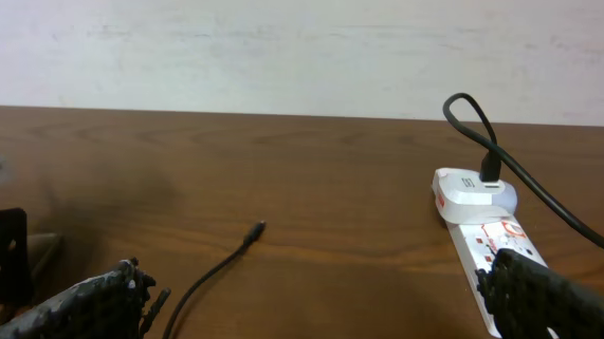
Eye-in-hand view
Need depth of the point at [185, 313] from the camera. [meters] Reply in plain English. In this image, the depth of the point at [185, 313] is roughly 0.281 meters.
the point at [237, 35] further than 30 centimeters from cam Yes.
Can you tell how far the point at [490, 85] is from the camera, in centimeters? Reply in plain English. The camera is separated from the point at [490, 85] by 53.2 centimeters.
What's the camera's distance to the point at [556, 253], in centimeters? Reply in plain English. The camera is separated from the point at [556, 253] by 31.7 centimeters.
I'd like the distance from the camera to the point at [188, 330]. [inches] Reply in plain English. From where the picture was taken, the point at [188, 330] is about 10.6 inches away.
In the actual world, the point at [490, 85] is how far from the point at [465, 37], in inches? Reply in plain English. Between the point at [490, 85] and the point at [465, 37], the distance is 3.5 inches.
